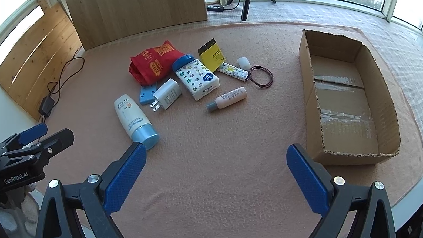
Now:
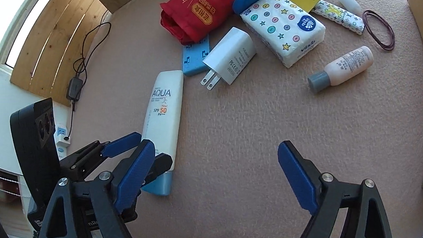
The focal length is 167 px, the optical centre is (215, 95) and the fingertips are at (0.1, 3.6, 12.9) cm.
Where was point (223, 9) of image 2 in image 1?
[167, 68]
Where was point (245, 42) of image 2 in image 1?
[175, 86]
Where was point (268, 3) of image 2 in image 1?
[191, 66]
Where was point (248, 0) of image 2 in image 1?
[180, 64]
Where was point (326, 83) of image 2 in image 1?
[214, 107]
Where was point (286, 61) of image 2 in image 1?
[195, 97]
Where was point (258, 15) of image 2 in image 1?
[184, 73]
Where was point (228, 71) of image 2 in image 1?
[165, 101]
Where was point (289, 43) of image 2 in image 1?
[196, 87]
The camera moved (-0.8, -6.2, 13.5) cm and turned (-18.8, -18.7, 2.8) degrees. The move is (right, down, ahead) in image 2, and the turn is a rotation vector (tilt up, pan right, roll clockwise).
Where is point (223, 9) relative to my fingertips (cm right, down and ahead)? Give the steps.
Match in image 1: (167, 68)
Lens distortion: too large to triangulate
Depth by eye ≈ 17.7 cm
Right of the camera ≈ 1.0 cm
Down from the camera ≈ -10.1 cm
From the fingertips = (right, down, depth) − fingertips = (1.0, -10.1, 17.7) − (0.1, 3.6, 12.9) = (0.9, -13.7, 4.8) cm
Between the fingers? no
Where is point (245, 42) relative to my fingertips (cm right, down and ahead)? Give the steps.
Match in image 1: (175, 86)
Lens distortion: too large to triangulate
Depth by eye ≈ 14.6 cm
Right of the camera ≈ 2.8 cm
Down from the camera ≈ -4.9 cm
From the fingertips = (right, down, depth) − fingertips = (2.8, -4.9, 14.6) − (0.1, 3.6, 12.9) = (2.7, -8.5, 1.7) cm
Between the fingers? no
